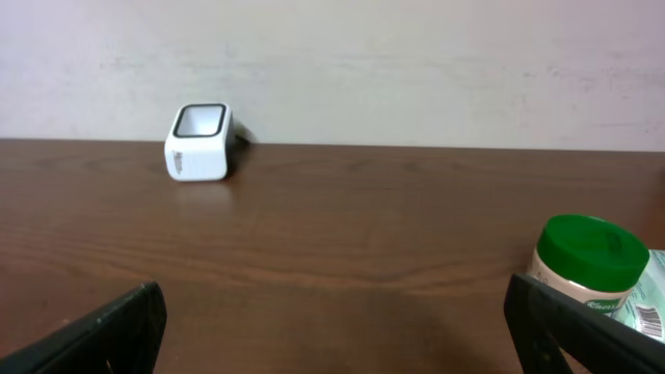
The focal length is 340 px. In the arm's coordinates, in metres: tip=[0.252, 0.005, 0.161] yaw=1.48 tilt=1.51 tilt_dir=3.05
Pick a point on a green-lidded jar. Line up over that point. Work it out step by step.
Green-lidded jar: pixel (589, 255)
Where the gripper would land: below the picture
Offset right in the picture ≈ 0.185 m
Offset up in the picture ≈ 0.122 m
Picture right, in the arm's axes = (cos(yaw), sin(yaw)) = (cos(1.48), sin(1.48)) = (0.091, 0.996)
Picture up, in the arm's axes = (-sin(yaw), cos(yaw)) = (-0.996, 0.091)
Move = offset right × picture right + offset up × picture up = 0.185 × (0.091, 0.996) + 0.122 × (-0.996, 0.091) = (-0.105, 0.195) m
Target = tip + move = (0.252, 0.005) + (-0.105, 0.195) = (0.147, 0.200) m
Length of the move = √((-0.105)² + 0.195²) = 0.221 m
Lined up to begin with (within 0.02 m)? 0.221 ≥ 0.02, so no
